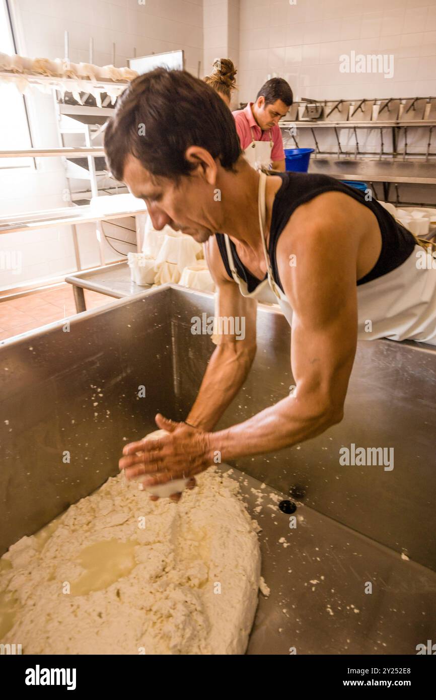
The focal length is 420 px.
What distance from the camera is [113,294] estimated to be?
1660mm

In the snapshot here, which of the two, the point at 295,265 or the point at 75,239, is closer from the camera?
the point at 295,265

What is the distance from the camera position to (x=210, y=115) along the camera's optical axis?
0.76 meters

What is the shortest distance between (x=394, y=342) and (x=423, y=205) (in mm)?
3609

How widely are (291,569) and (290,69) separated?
4859 mm

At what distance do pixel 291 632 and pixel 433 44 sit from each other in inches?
182

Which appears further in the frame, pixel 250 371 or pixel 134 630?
pixel 250 371

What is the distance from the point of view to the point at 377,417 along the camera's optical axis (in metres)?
1.19

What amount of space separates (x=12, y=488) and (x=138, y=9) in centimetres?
472

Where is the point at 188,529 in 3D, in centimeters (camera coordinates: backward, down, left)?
(-123, 53, 9)

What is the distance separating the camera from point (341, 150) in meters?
4.43

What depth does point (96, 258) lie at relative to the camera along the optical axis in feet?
14.7

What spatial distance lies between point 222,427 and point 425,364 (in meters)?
0.78

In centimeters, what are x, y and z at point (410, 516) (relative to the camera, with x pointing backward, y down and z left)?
(-120, 47, -55)

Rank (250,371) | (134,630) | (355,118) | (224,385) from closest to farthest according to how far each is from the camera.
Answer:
(134,630), (224,385), (250,371), (355,118)

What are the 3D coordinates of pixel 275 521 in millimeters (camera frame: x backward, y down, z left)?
(-1354, 554, -186)

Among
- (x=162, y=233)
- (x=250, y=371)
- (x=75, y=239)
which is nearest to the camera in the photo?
(x=250, y=371)

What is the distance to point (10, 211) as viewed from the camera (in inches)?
147

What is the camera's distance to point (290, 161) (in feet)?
10.4

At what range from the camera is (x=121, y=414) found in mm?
1482

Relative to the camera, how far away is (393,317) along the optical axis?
1082 millimetres

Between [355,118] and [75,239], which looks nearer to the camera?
[75,239]

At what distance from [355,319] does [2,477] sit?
38.0 inches
